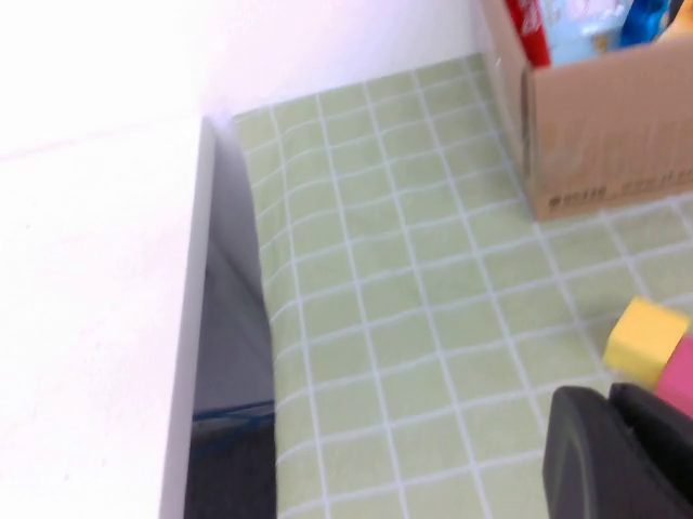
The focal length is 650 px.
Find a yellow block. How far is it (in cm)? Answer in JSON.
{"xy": [645, 335], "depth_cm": 39.2}
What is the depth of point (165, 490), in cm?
44.2
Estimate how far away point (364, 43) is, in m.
0.621
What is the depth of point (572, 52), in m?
0.502
